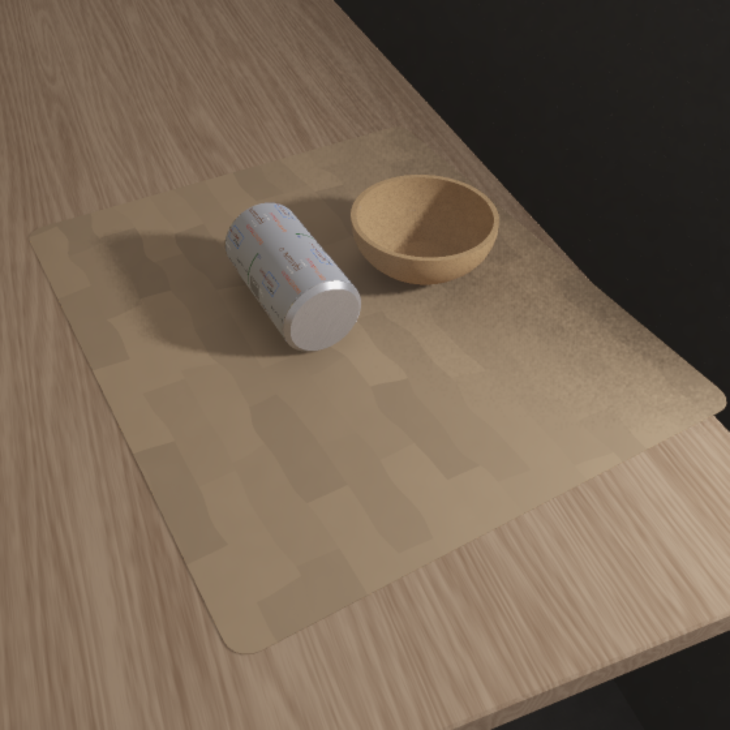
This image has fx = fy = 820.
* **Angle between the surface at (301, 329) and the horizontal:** 90 deg
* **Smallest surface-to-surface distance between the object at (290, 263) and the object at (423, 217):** 30 mm
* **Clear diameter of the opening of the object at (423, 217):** 115 mm
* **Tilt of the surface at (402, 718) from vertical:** 90 deg
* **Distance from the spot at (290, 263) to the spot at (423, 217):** 175 mm
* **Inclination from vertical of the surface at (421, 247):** 88 deg
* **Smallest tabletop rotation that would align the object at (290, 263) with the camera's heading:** 30 deg
